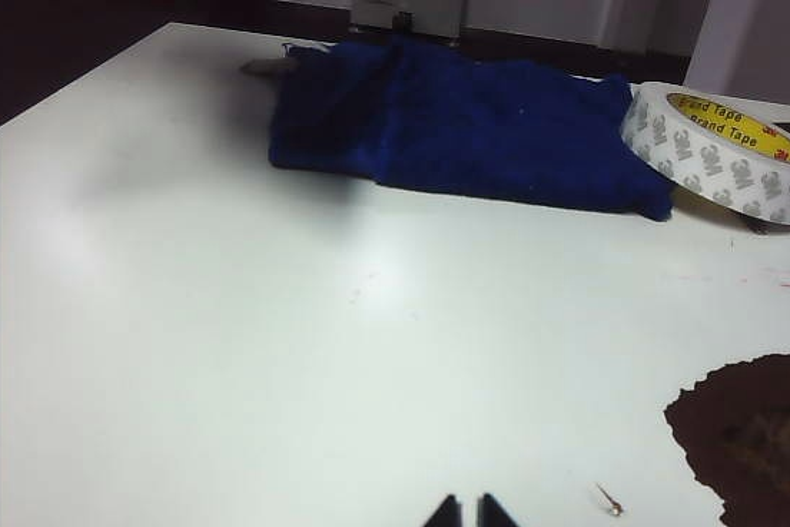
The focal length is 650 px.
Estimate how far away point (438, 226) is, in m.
0.293
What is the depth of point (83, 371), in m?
0.201
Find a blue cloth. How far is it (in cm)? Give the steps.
Pixel: (402, 113)
Endpoints: (280, 95), (624, 144)
Apparent size = √((624 − 280)² + (144 − 95)²) = 347 px
Physical size ≈ 19.6 cm
Depth = focal length × physical size ÷ apparent size = 650 × 19.6 ÷ 347 = 36.7 cm
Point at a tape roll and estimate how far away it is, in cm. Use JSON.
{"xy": [737, 161], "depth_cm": 31.0}
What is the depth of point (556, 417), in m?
0.212
